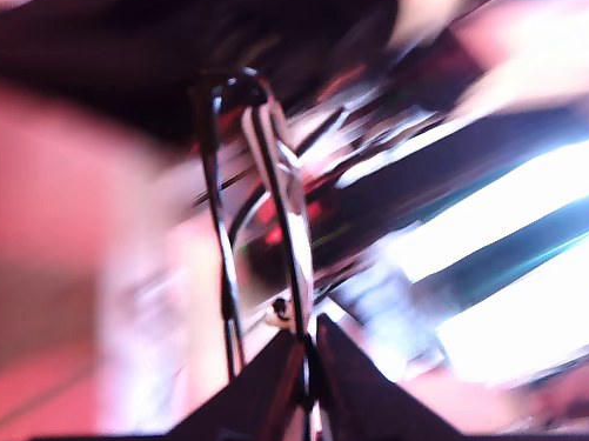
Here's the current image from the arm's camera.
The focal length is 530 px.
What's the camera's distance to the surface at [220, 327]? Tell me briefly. It's 52.0 cm away.
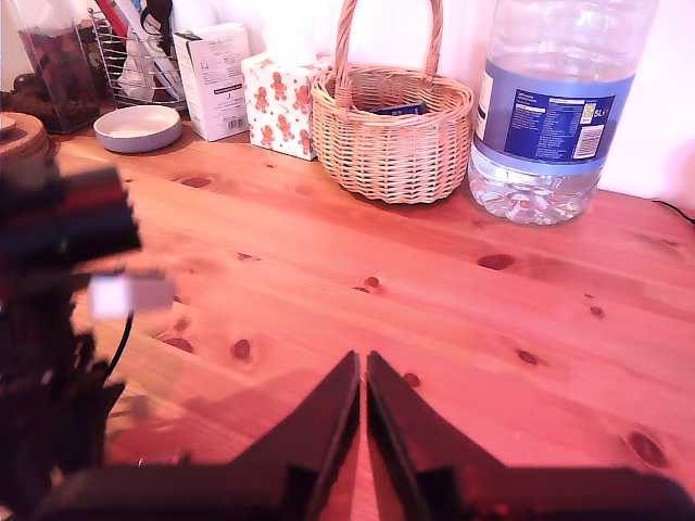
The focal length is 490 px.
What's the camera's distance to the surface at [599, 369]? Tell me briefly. It's 42.0 cm away.
